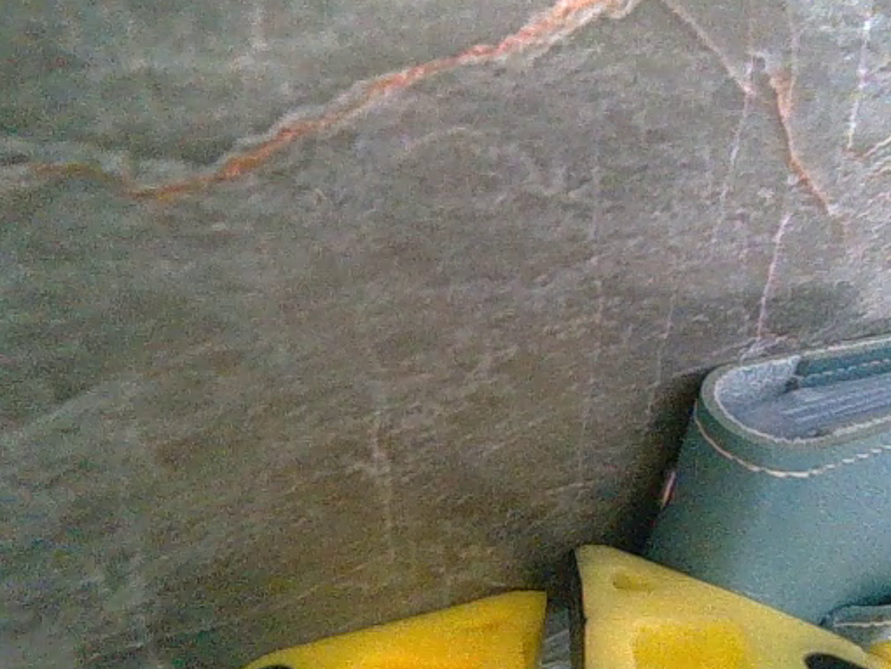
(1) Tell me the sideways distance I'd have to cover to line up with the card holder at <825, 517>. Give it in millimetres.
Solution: right: 35 millimetres
